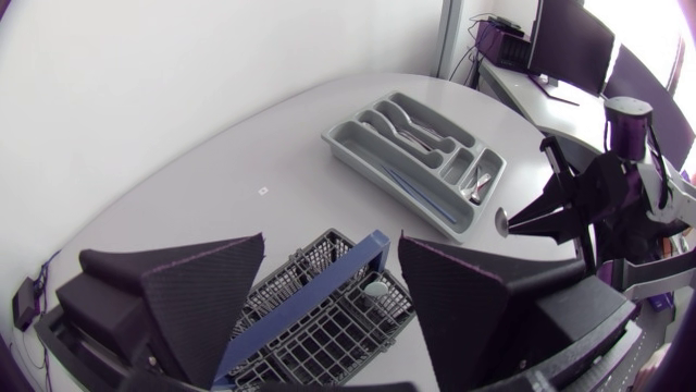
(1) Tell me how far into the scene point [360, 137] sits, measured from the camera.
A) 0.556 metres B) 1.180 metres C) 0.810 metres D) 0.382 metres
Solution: A
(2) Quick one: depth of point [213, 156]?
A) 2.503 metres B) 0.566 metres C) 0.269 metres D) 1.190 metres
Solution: B
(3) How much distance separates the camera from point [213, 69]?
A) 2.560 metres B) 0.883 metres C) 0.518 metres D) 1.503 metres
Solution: C
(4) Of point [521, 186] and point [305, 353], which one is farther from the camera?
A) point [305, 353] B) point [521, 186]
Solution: B
